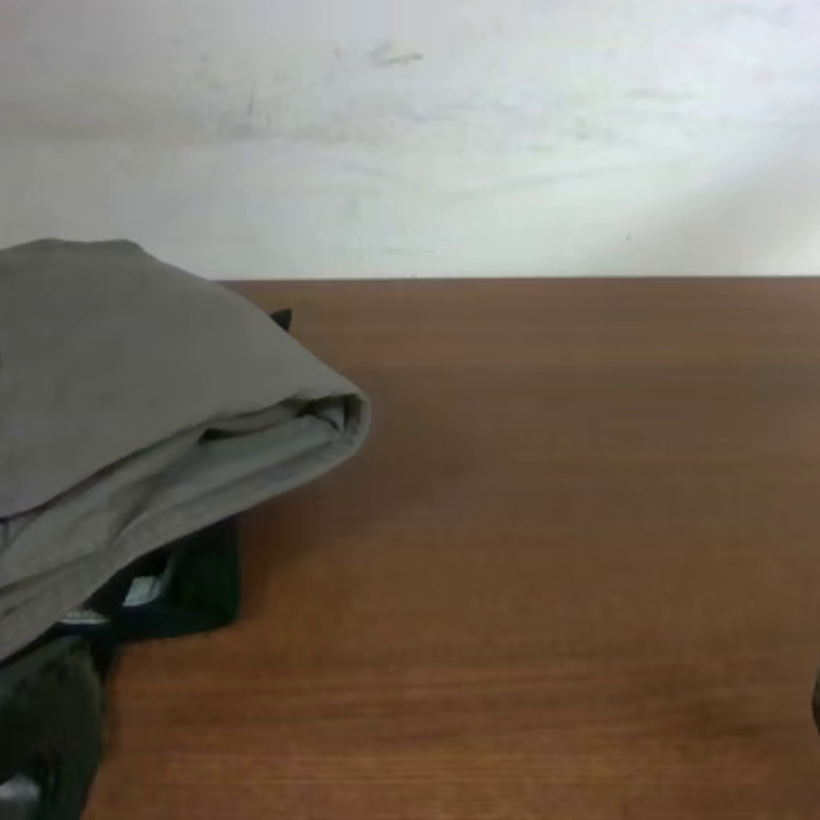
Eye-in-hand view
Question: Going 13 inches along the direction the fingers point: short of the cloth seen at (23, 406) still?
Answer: No

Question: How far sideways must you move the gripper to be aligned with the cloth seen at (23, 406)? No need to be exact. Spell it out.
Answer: Left by seven inches

